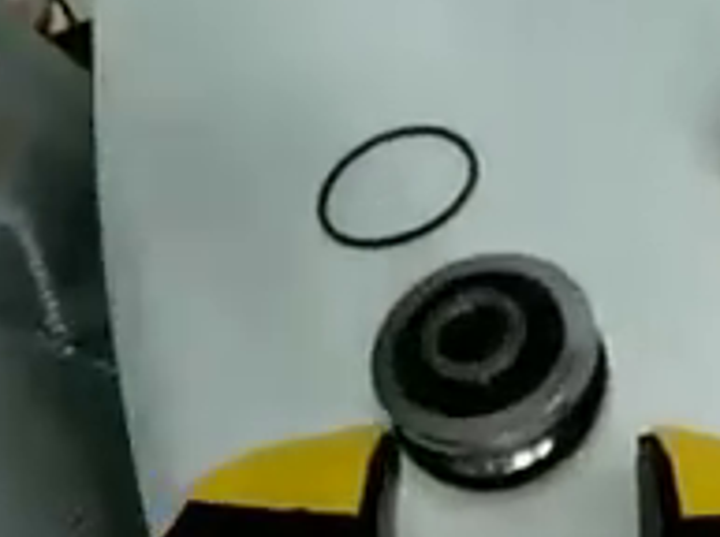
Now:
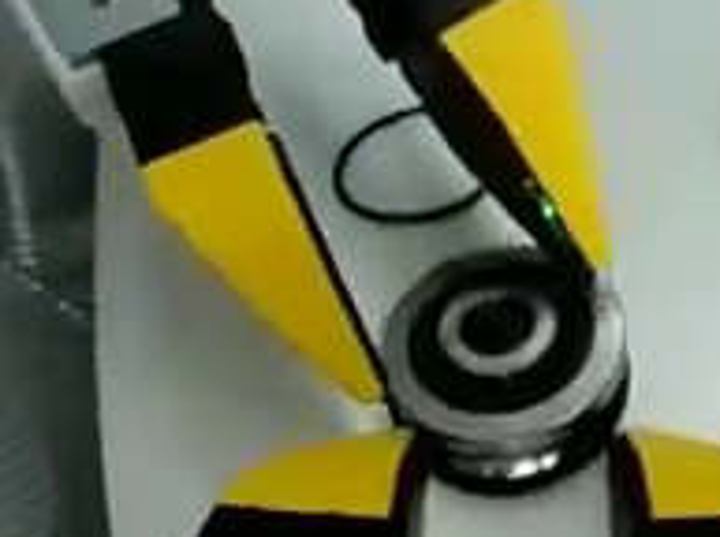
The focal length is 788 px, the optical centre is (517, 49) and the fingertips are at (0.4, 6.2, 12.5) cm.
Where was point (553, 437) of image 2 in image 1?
[533, 434]
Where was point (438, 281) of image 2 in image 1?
[418, 296]
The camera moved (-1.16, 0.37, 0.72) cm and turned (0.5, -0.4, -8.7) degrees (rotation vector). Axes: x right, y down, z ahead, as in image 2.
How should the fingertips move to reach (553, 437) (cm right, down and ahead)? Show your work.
Same point in image 1: (533, 434)
Lens distortion: too large to triangulate
Depth by eye ≈ 10.9 cm
Right of the camera ≈ 0.5 cm
Down from the camera ≈ 5.9 cm
Offset = (right, down, depth) − fingertips = (0.5, 5.9, 10.9) − (0.4, 6.2, 12.5) = (0.1, -0.3, -1.6) cm
If I closed now, would that point be between the fingertips? yes
